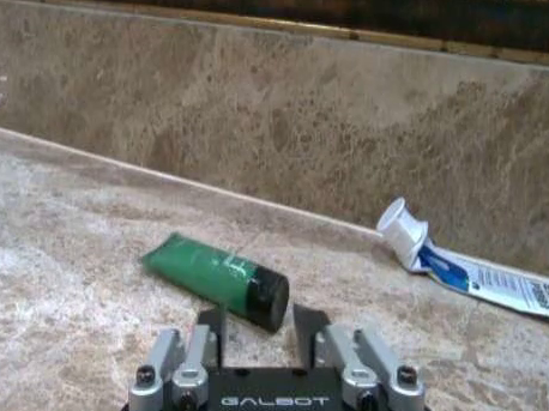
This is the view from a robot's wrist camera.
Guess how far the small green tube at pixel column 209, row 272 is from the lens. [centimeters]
24.1

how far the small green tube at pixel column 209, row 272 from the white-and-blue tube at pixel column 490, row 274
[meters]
0.224

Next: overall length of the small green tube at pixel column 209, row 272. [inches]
3.7

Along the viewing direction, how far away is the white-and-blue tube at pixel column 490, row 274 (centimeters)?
30.3

